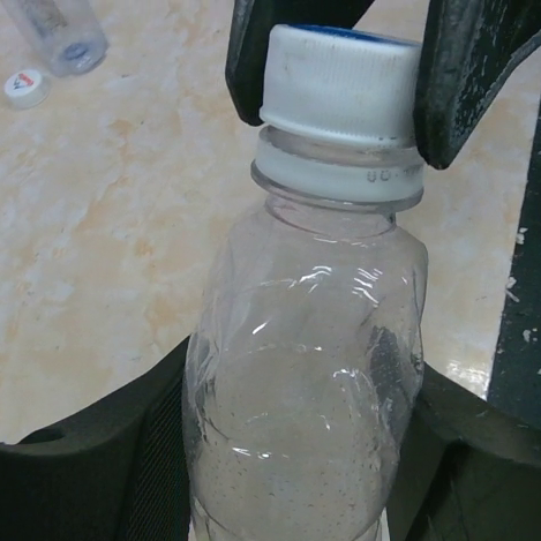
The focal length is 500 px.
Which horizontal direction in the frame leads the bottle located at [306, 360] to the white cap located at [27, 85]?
left
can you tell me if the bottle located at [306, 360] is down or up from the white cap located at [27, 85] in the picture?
down
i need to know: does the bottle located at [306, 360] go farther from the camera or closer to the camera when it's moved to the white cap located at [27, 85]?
farther
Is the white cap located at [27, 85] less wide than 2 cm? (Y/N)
N
